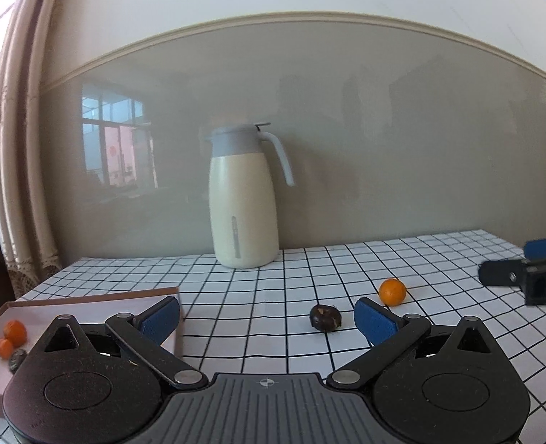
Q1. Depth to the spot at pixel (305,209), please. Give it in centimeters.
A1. 60.1 centimeters

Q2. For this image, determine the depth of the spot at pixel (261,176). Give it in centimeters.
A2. 49.5 centimeters

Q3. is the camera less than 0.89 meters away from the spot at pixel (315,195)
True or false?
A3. true

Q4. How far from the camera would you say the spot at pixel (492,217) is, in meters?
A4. 0.592 meters

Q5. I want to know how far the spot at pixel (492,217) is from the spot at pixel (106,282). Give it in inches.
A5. 39.5 inches

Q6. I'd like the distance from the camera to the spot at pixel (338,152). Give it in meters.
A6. 0.573 meters

